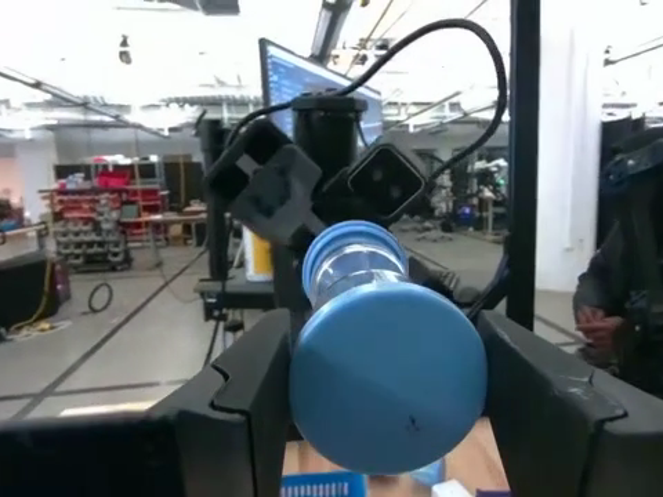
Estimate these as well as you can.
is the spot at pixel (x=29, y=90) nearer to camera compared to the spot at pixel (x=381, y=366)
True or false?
false
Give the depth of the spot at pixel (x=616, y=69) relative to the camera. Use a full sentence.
The z-distance from the camera to the spot at pixel (x=616, y=69) is 4.46 metres.
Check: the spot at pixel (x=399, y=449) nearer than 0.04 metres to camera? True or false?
false
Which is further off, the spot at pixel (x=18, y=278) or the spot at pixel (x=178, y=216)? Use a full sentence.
Depth comparison of the spot at pixel (x=18, y=278) and the spot at pixel (x=178, y=216): the farther is the spot at pixel (x=178, y=216).
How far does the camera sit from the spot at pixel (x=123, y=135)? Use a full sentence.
The camera depth at the spot at pixel (x=123, y=135) is 4.96 metres.
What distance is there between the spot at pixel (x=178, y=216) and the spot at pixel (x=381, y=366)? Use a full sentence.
Going straight from the spot at pixel (x=178, y=216) to the spot at pixel (x=381, y=366) covers 5.21 metres.
